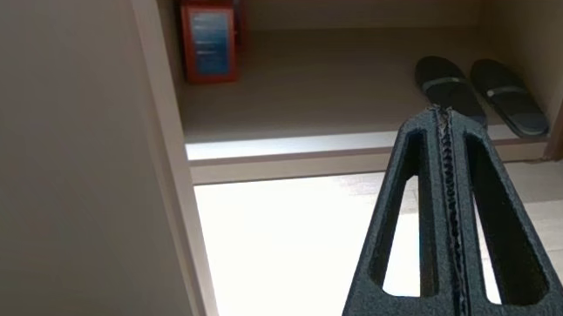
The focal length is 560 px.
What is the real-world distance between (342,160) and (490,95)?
0.380 m

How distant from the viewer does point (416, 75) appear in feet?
4.309

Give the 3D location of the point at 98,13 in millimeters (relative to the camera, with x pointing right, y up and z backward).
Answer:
(-157, 127, -530)

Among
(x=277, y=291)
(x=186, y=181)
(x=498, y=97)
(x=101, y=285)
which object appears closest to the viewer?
(x=186, y=181)

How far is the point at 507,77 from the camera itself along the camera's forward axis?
4.163 ft

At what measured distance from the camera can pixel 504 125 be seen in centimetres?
118.2

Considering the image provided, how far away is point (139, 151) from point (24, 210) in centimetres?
19.0

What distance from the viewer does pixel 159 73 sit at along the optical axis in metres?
0.589

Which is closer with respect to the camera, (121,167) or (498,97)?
(121,167)

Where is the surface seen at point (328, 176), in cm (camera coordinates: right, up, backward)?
(10.3, -4.0, -119.4)

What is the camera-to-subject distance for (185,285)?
76.8cm

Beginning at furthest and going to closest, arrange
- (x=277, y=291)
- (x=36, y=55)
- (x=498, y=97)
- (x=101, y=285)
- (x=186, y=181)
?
(x=498, y=97) > (x=277, y=291) > (x=101, y=285) > (x=186, y=181) > (x=36, y=55)

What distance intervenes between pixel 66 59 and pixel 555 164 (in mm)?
1016

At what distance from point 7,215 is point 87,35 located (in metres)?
0.300

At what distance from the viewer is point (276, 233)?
108.2 cm

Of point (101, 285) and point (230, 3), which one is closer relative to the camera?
point (101, 285)

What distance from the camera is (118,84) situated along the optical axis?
576mm

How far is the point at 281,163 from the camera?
119.2 cm

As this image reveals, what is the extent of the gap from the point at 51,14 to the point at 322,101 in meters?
0.803

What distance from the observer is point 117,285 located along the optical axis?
31.22 inches

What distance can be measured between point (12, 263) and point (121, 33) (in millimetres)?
412

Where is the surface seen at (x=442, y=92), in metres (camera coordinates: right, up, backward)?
(0.367, 0.149, -1.246)

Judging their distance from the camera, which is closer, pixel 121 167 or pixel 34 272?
pixel 121 167
